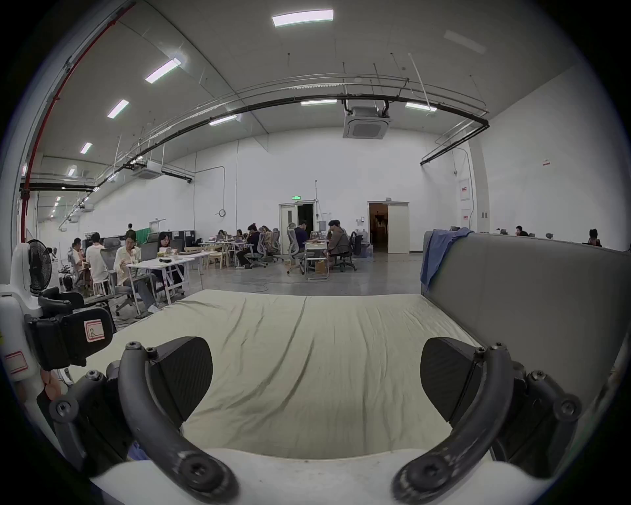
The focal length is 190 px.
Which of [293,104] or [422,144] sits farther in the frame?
[422,144]

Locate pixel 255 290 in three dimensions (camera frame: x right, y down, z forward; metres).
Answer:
(-1.074, 0.676, 3.219)

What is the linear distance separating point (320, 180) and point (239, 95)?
4.361 meters

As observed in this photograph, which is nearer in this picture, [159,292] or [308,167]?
[159,292]

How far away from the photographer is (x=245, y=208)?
295.49 inches

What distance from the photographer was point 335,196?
7078 millimetres

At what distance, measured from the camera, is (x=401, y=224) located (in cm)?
694.0

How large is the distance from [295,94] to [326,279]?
5.385 m

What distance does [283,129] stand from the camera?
6780mm

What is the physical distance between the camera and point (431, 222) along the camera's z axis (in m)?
6.755

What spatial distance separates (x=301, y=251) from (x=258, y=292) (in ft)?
4.908

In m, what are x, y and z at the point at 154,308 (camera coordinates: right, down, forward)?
(-2.250, 0.782, 1.900)

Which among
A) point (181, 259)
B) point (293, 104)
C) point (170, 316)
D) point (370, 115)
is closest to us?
point (170, 316)

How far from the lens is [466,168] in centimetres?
541.0

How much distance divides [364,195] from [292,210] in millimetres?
2963

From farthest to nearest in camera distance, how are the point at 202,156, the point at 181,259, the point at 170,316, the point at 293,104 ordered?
the point at 202,156, the point at 293,104, the point at 181,259, the point at 170,316

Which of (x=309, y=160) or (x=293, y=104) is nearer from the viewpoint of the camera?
(x=293, y=104)

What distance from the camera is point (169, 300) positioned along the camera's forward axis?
151.8 cm

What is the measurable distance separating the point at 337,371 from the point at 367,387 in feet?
0.452

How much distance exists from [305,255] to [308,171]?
4.560 m

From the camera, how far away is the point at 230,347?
29.47 inches

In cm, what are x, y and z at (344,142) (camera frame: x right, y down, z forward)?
(117.5, -448.0, 674.6)

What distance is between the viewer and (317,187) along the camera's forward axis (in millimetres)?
7110
